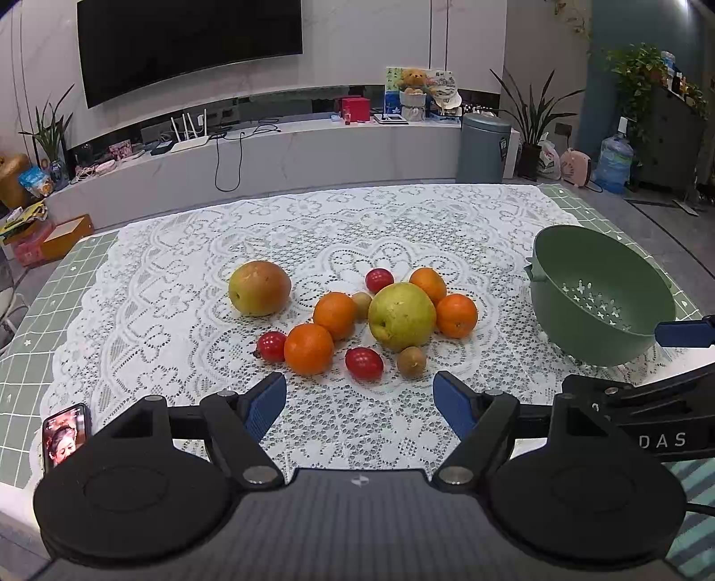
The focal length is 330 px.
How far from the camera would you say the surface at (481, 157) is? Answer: About 56.0 inches from the camera.
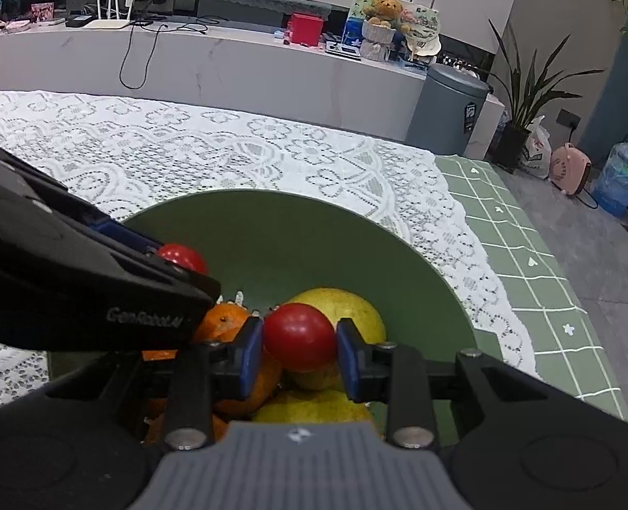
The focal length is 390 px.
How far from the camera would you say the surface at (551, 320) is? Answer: About 12.6 inches from the camera.
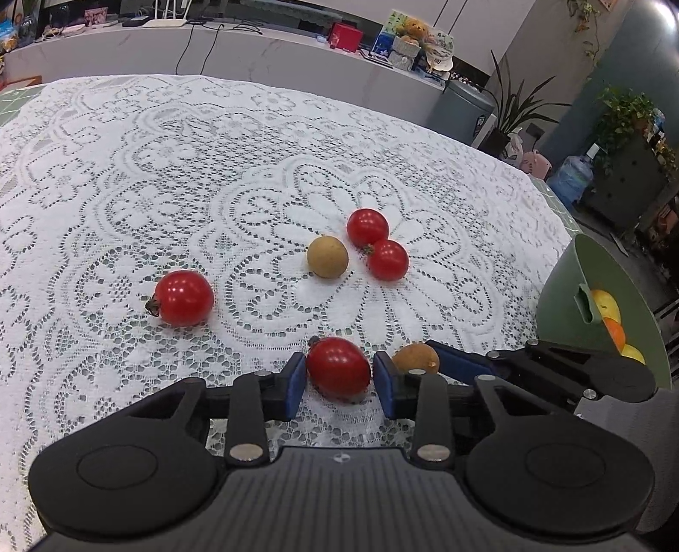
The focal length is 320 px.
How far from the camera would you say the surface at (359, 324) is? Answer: About 7.8 inches from the camera.
